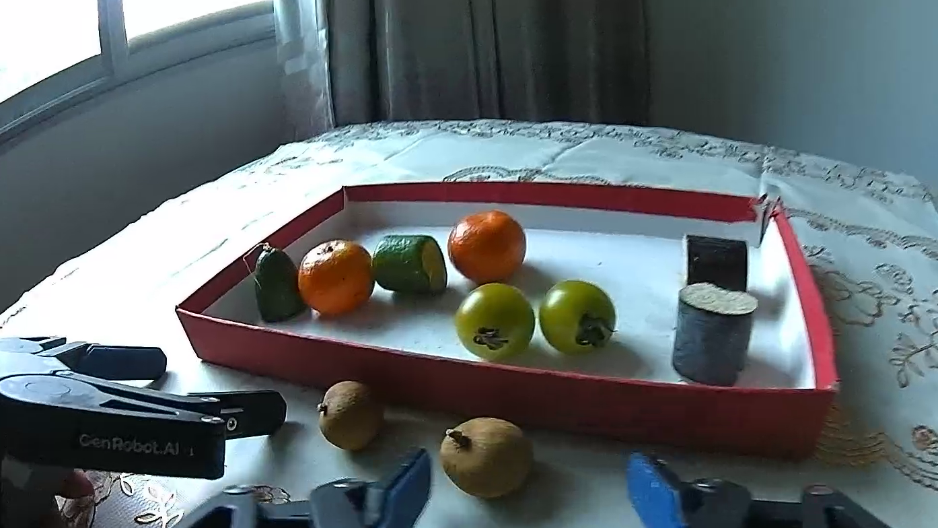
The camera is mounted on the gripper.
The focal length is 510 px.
Width across the longan, please. (in inches)
1.2
Estimate the distance from the camera to the longan. (in inches)
6.2
